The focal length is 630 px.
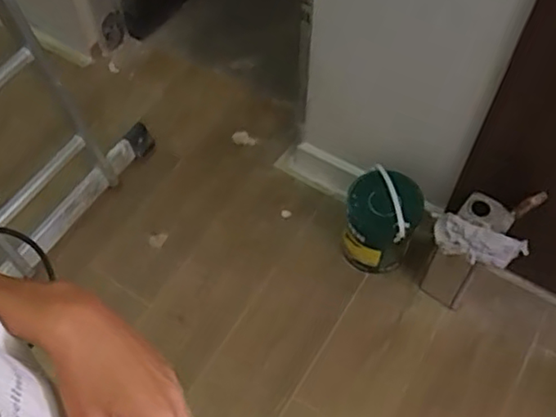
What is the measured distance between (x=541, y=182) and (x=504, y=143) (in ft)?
0.40

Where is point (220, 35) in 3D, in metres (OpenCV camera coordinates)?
(-0.179, -0.535, 1.928)

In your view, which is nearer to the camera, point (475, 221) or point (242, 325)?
point (475, 221)

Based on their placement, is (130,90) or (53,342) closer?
(53,342)

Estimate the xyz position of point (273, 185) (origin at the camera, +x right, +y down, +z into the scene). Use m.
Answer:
(-0.013, -0.064, 1.723)

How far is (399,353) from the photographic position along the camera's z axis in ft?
4.95

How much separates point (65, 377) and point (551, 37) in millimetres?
1070

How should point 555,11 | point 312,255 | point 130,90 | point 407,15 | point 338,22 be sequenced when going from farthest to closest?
point 130,90, point 312,255, point 338,22, point 407,15, point 555,11

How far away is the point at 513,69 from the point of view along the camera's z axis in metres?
1.29

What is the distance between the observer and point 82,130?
1496 mm

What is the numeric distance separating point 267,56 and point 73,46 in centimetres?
64.0

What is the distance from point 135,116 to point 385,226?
85.1cm

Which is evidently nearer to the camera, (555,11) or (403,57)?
(555,11)

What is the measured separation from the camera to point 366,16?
137.6cm

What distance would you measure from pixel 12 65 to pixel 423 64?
895 millimetres

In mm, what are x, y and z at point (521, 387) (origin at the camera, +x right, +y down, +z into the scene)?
(554, 407, 1453)

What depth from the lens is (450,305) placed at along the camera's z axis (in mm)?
1519

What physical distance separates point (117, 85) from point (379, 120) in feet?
2.76

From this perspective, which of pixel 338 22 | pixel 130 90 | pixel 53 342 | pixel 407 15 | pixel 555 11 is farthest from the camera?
pixel 130 90

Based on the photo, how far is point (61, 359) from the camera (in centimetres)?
39.9

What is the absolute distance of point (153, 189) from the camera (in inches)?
67.92

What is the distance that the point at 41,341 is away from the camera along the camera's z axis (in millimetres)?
400

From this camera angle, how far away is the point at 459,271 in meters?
1.48
